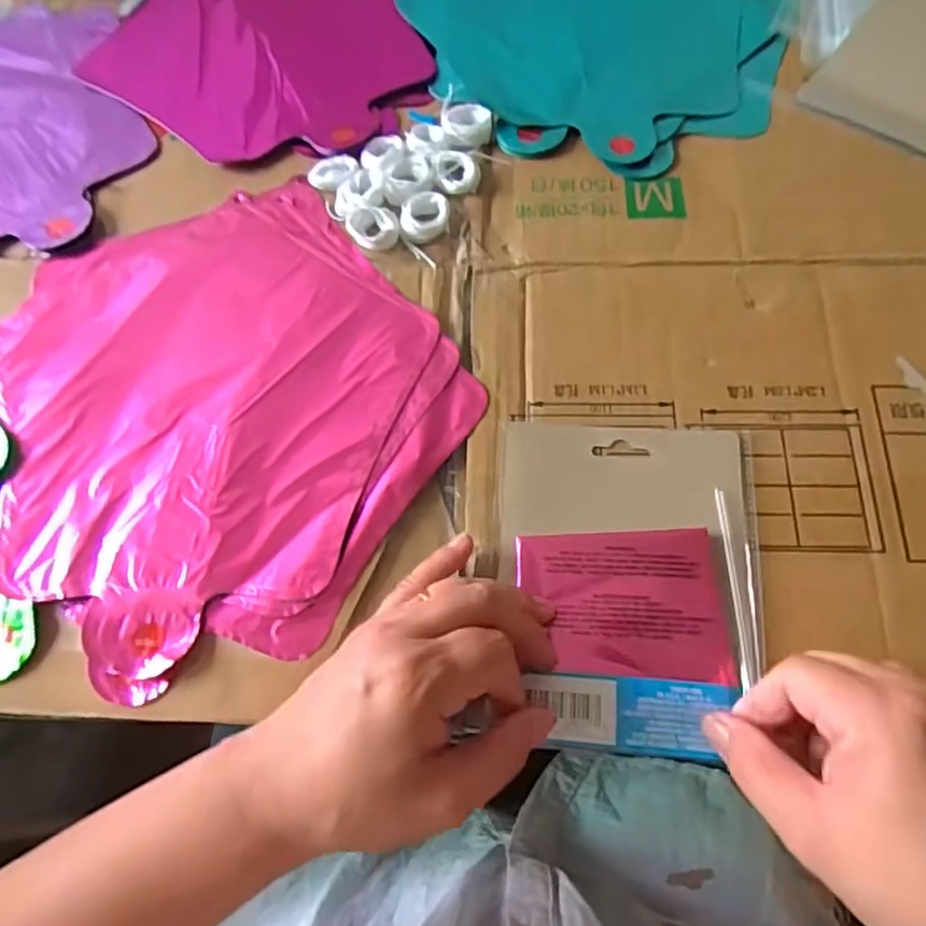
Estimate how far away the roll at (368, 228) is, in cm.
38.9
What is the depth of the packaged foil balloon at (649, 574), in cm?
31.2
